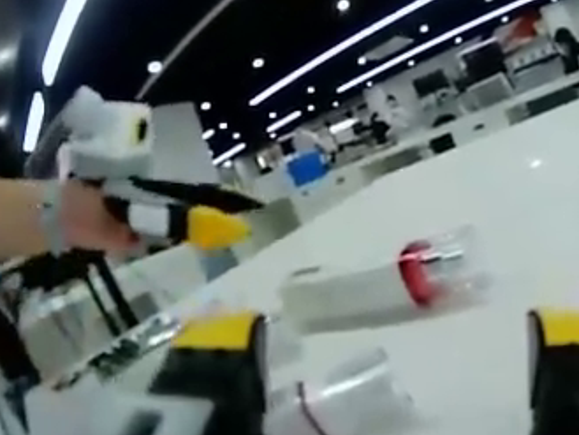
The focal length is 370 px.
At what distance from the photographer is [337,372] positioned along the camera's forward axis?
151 mm

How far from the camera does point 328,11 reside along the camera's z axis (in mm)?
3985

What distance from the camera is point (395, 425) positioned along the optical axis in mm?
139

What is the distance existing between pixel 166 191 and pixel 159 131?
470.4 centimetres

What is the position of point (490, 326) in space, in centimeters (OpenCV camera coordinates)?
(10.0, 6.2, 16.7)

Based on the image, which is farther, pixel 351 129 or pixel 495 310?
pixel 351 129

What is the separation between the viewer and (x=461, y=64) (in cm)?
409.7

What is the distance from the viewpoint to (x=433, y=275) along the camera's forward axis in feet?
0.70

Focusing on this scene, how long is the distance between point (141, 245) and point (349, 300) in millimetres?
189

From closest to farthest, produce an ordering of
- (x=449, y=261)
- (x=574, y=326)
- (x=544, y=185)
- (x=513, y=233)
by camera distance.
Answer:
1. (x=574, y=326)
2. (x=449, y=261)
3. (x=513, y=233)
4. (x=544, y=185)

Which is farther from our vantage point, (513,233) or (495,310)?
(513,233)

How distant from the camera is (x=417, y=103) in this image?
4.38 meters

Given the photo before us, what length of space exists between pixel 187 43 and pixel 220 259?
2412 mm

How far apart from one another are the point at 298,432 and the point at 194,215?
0.19 meters

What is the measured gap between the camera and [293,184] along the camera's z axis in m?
3.33

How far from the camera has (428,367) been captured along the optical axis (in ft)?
0.55

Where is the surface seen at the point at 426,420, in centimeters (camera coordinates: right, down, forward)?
(5.0, 8.8, 13.1)

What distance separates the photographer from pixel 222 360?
93mm

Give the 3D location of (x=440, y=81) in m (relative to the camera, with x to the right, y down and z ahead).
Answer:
(1.890, -1.723, 4.154)

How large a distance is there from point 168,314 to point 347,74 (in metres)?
4.79

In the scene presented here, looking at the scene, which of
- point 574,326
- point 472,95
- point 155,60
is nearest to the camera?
point 574,326

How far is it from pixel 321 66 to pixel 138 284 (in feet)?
13.33
